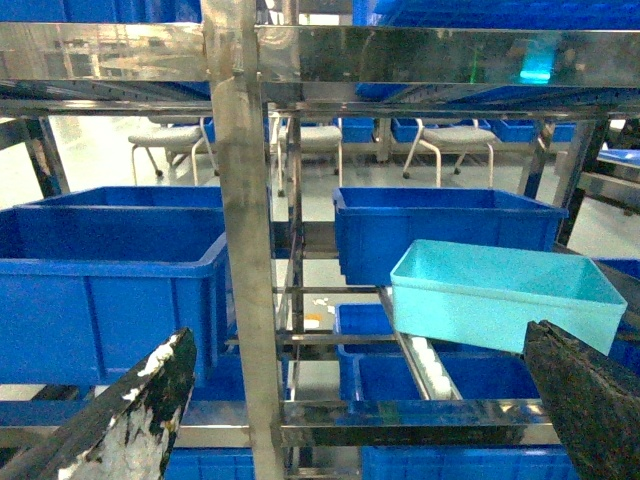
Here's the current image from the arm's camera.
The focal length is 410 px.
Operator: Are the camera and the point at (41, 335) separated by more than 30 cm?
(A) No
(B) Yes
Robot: B
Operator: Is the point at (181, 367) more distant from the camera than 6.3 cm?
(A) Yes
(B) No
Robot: A
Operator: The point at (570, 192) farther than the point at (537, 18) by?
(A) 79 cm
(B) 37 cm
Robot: A
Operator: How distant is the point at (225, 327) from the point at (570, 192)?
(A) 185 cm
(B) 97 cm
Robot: B
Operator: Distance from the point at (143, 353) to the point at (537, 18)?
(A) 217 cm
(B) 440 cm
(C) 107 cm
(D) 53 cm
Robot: D
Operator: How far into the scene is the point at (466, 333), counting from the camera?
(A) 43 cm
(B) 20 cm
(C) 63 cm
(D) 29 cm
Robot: C
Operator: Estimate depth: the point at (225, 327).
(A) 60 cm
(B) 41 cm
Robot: A
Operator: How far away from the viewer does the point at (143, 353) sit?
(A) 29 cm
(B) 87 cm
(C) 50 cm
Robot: C
